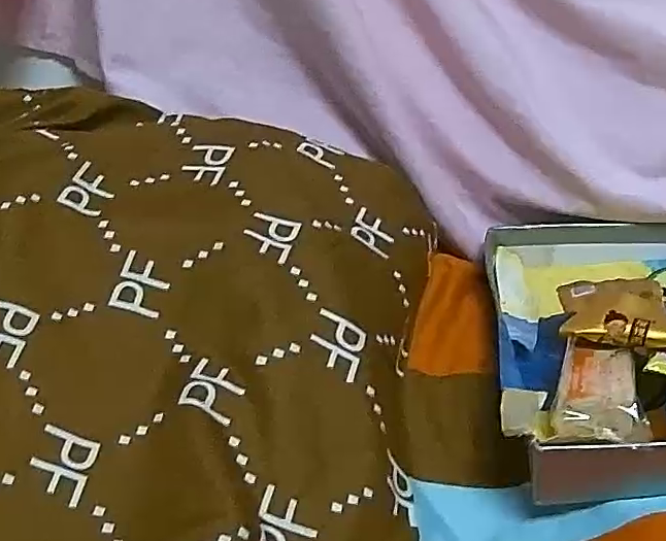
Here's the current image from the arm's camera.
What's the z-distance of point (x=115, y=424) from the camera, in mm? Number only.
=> 326
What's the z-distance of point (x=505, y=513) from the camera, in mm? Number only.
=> 358
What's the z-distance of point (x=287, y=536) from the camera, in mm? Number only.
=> 300
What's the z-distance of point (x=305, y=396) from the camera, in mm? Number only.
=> 343
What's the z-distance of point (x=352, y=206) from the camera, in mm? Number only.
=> 458
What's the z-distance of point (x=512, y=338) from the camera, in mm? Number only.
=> 426
